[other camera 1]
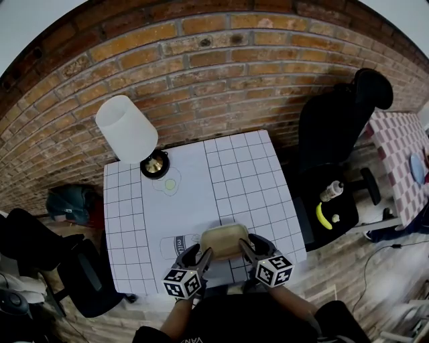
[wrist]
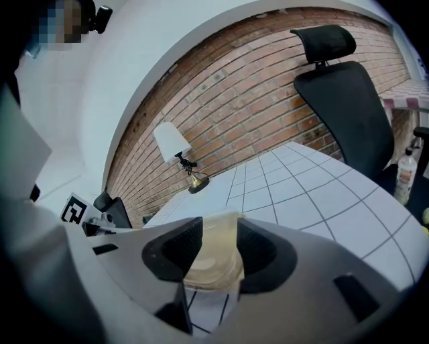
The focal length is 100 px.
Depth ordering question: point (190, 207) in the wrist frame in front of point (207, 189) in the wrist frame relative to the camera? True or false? True.
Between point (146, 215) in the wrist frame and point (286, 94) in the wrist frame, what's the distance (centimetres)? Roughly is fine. 184
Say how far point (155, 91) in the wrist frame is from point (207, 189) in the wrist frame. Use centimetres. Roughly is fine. 71
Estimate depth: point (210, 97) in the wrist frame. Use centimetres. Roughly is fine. 46
